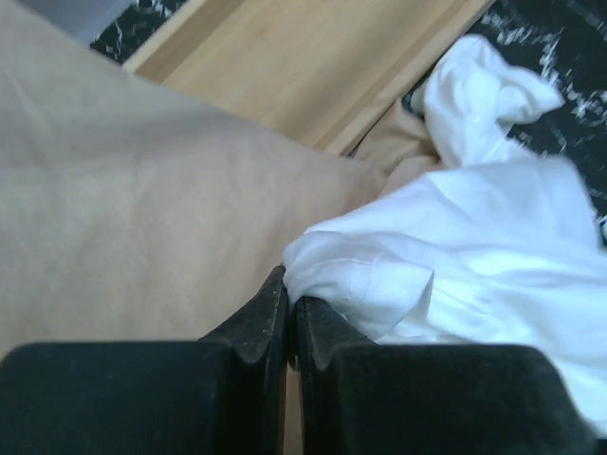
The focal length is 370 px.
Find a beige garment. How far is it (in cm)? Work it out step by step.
Location: (399, 146)
Edge pixels: (363, 160), (427, 131)
Size in the image = √((427 − 363)² + (160 − 131)²) = 70 px
Actual size ≈ 7.6 cm
Distance from the camera = focal length × actual size / size in the image = 370 × 7.6 / 70 = 40.2 cm
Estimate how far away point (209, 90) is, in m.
0.443
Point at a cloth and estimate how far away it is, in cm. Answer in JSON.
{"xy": [484, 251], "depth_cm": 13.1}
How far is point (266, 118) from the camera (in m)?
0.439
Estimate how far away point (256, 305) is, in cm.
10.1
